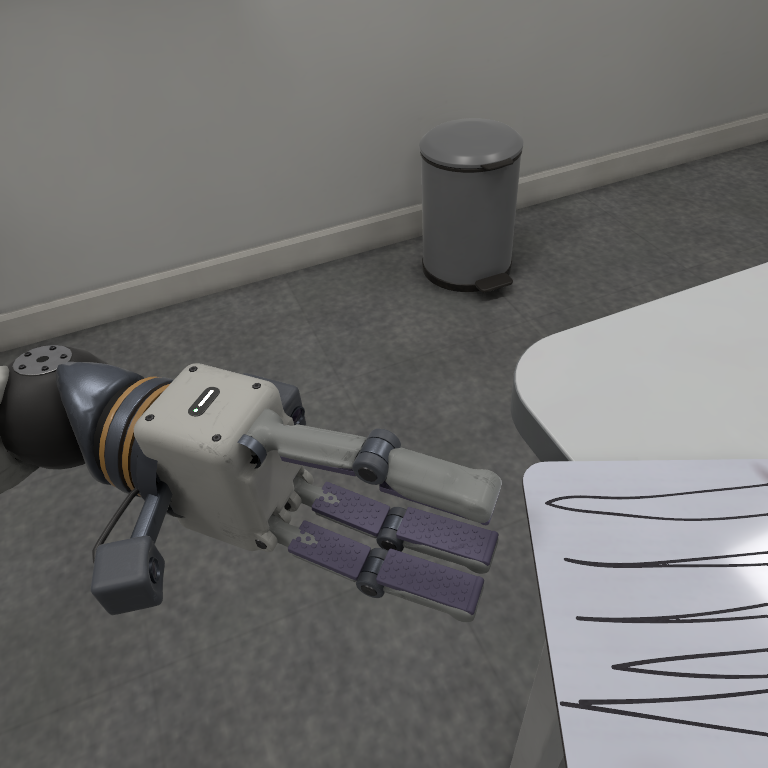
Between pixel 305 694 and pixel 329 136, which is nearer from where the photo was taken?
pixel 305 694

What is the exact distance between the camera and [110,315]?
165.3 cm

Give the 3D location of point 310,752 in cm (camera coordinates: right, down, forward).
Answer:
(-10.6, 53.1, 88.9)

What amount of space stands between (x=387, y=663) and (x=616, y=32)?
1722 millimetres

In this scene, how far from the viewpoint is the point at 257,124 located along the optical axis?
1.50 meters

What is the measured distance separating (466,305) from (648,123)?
944 millimetres

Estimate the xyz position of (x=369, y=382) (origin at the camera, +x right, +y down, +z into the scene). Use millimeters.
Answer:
(-34, -3, 1432)

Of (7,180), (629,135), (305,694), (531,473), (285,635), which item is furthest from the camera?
(629,135)

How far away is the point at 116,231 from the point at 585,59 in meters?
1.35

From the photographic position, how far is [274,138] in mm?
1536

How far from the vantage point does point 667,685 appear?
8.74 inches

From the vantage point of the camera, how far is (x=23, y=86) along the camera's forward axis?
1272 millimetres

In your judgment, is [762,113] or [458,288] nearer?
[458,288]

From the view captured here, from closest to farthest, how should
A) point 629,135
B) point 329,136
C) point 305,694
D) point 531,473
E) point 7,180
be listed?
1. point 531,473
2. point 305,694
3. point 7,180
4. point 329,136
5. point 629,135

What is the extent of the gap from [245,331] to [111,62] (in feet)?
2.15

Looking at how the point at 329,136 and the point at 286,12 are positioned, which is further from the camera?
the point at 329,136

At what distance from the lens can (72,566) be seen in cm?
113.3

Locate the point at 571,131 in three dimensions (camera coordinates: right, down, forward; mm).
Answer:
(567, -763, 1865)

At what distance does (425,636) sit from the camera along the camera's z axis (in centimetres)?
99.9

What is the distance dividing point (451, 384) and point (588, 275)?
1.861ft

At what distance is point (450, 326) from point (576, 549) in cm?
131.8

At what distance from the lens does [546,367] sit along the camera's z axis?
0.35 meters

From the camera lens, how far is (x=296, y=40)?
1.41 meters
